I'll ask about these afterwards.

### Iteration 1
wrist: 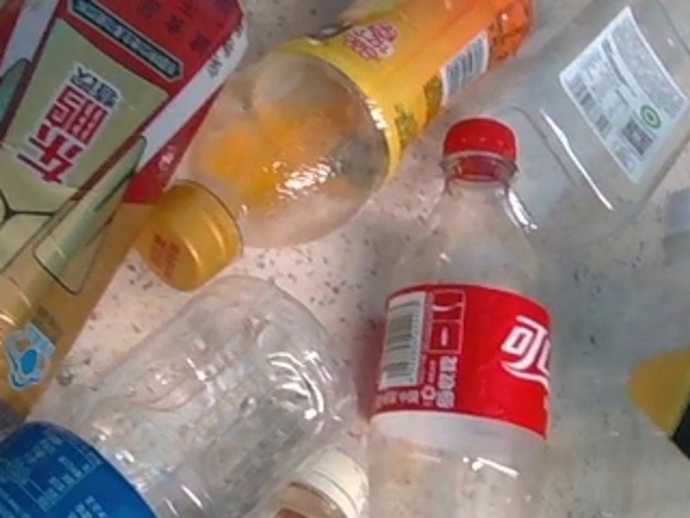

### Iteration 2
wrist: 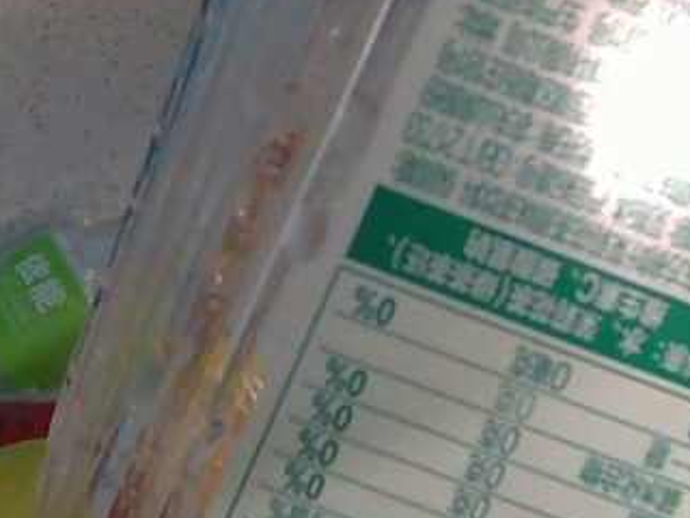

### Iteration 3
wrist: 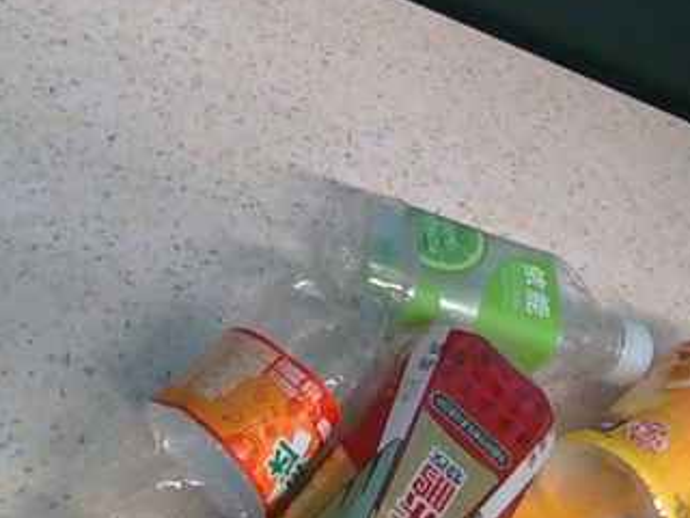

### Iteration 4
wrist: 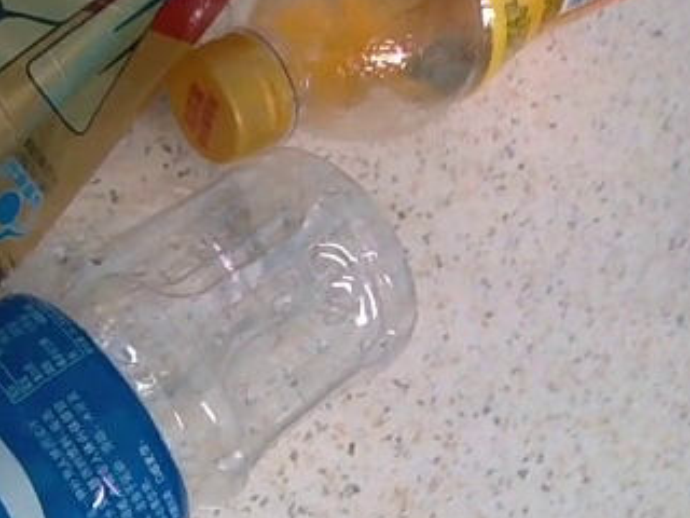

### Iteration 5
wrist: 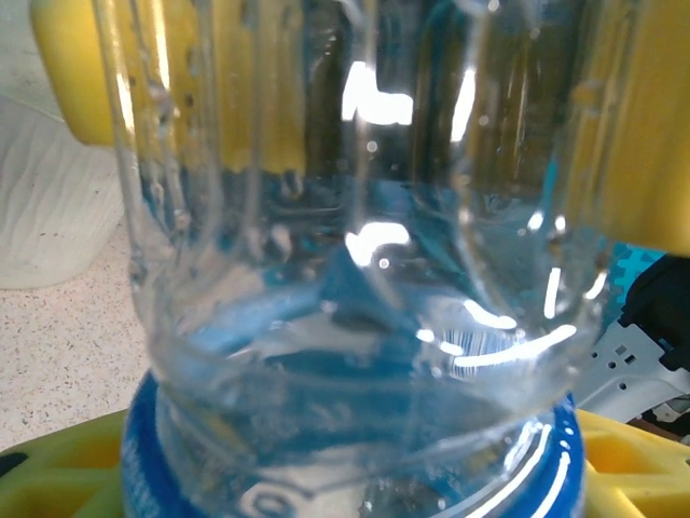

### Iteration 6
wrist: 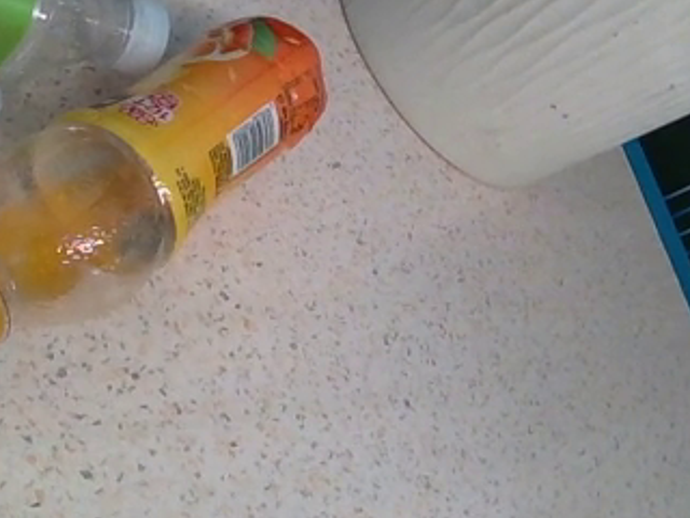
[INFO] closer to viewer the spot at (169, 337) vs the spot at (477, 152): the spot at (169, 337)
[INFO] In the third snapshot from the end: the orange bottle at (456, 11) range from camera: 21.9 cm
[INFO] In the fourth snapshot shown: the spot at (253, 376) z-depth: 17.2 cm
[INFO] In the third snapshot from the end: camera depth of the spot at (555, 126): 32.6 cm
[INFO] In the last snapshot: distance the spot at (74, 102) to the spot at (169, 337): 10.4 cm
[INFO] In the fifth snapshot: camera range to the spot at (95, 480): 5.9 cm
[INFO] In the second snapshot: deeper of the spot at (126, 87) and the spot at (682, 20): the spot at (126, 87)
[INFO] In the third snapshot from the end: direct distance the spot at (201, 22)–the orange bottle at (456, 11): 7.2 cm
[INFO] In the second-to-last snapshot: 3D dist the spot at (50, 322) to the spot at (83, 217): 11.0 cm
